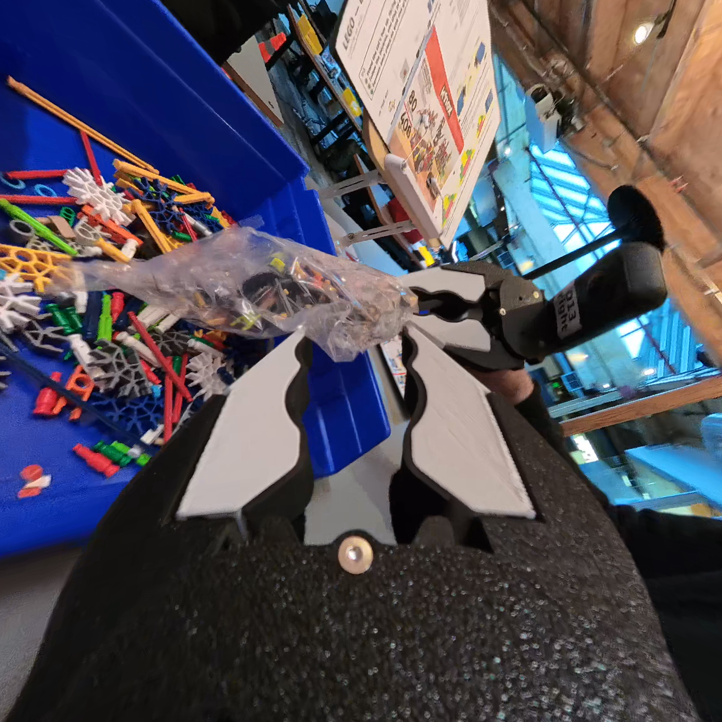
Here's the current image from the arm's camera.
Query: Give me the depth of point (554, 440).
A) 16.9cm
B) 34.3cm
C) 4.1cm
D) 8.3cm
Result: B
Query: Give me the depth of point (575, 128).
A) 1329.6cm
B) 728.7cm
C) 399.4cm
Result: C
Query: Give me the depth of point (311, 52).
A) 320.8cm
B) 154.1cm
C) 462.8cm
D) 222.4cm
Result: A
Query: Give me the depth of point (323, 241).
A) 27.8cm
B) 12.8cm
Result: A
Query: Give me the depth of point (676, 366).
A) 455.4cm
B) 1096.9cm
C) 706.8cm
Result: A
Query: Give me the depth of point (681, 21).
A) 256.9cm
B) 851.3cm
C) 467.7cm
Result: A
